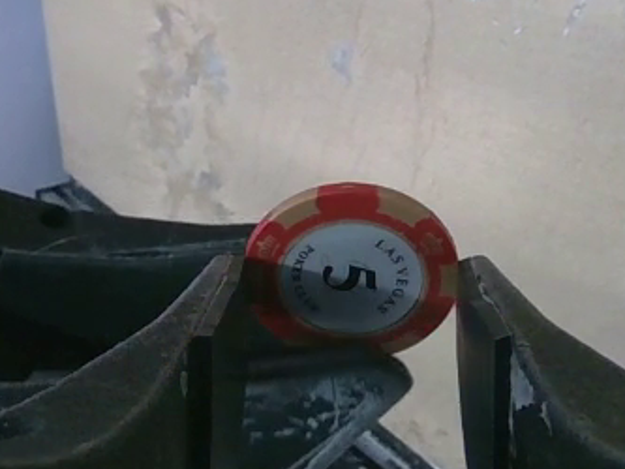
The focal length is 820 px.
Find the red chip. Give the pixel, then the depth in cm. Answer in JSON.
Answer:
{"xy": [351, 265], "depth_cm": 14.2}

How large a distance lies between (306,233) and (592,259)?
169 millimetres

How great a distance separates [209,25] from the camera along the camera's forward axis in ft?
1.399

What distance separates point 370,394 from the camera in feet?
0.487

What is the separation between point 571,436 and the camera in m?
0.067

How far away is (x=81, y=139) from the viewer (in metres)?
0.618

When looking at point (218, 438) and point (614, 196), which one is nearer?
point (218, 438)

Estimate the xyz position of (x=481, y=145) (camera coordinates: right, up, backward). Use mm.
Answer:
(64, 34, -302)

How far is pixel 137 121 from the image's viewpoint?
1.746 feet

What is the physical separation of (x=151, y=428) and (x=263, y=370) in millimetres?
71

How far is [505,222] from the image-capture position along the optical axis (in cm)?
30.3

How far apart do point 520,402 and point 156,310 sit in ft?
0.365

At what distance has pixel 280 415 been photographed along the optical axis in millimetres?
152

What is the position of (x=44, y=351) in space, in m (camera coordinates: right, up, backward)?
(-0.061, -0.026, -0.191)

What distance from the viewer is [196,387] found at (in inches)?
3.64

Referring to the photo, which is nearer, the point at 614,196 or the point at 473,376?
the point at 473,376

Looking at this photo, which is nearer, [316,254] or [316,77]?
[316,254]

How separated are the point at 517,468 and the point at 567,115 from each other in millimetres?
206
